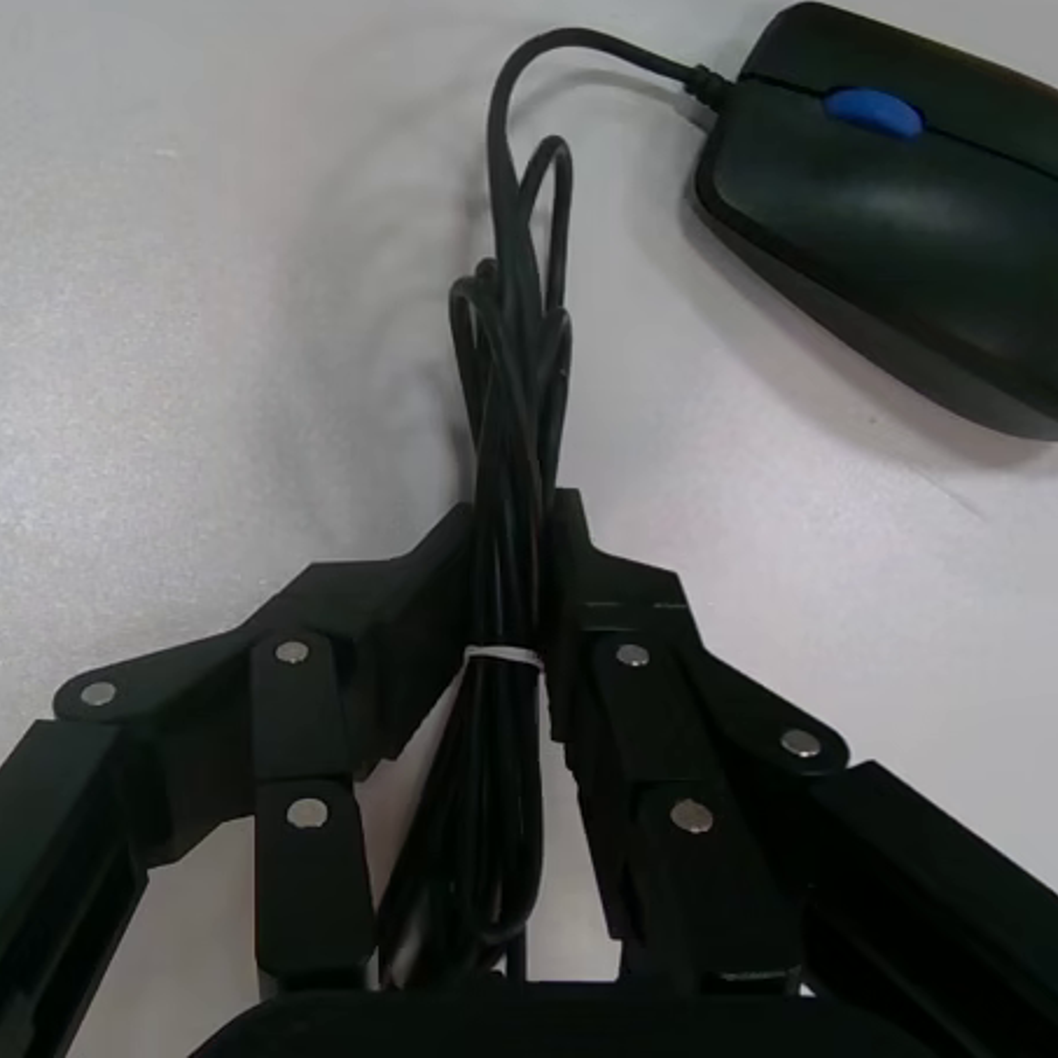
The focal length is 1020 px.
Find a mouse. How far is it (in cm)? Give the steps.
Position in the image: (951, 211)
Edge pixels: (890, 371), (1046, 84)
Size in the image = sqrt((1046 - 890)**2 + (371 - 84)**2) = 327 px
True size ~ 6.2 cm
Depth = focal length * true size / size in the image = 1020 * 6.2 / 327 = 19.3 cm
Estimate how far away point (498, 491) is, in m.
0.148
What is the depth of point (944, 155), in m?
0.189
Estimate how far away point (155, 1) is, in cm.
18.6
